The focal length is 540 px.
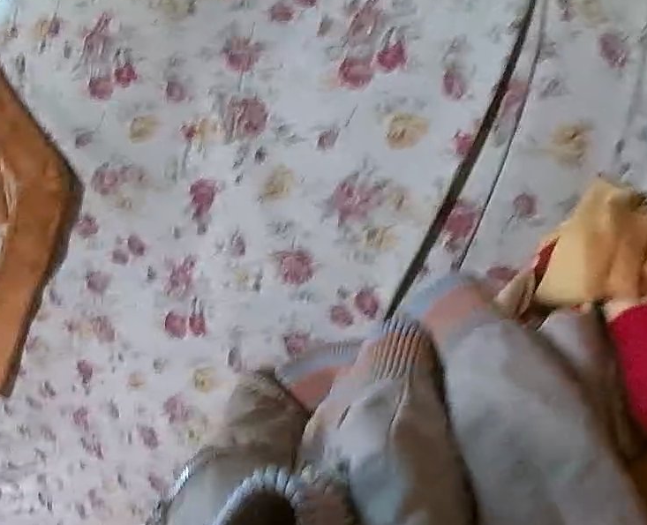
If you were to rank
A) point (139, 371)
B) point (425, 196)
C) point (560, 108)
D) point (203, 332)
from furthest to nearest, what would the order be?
point (139, 371)
point (203, 332)
point (425, 196)
point (560, 108)

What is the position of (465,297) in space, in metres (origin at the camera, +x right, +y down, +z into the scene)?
(0.067, 0.016, 0.253)

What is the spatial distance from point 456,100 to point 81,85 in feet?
1.014

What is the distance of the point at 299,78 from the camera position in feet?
1.202

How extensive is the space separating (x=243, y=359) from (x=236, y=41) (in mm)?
243

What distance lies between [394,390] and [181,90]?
310 millimetres

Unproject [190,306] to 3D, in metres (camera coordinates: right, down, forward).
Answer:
(-0.110, 0.033, 0.442)

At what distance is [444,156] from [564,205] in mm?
75

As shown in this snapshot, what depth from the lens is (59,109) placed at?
0.431 metres

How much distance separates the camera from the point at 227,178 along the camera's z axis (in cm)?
40.5

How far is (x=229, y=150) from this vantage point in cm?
40.1

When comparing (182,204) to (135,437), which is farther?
(135,437)

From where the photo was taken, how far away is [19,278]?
1.662ft

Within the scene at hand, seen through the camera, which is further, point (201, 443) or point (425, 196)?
point (201, 443)

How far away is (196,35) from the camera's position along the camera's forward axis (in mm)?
384

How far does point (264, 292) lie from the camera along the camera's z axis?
39.6 cm

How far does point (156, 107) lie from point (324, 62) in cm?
14.3

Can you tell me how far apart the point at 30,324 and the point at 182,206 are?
265mm

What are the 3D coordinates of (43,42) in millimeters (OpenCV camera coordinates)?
(-250, -208, 413)

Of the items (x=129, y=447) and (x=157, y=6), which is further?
(x=129, y=447)

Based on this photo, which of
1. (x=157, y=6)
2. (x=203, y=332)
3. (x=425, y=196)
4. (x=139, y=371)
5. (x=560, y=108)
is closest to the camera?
(x=560, y=108)

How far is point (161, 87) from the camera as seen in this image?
0.406 meters

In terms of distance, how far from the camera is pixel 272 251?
38.7 cm
